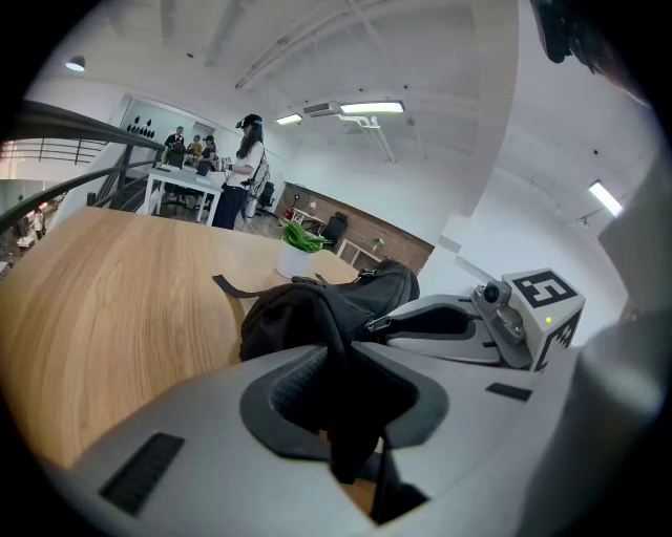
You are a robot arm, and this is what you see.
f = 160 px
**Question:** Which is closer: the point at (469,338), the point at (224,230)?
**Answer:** the point at (469,338)

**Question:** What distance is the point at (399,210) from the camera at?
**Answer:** 3.00 meters

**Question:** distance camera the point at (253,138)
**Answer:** 1.31 meters

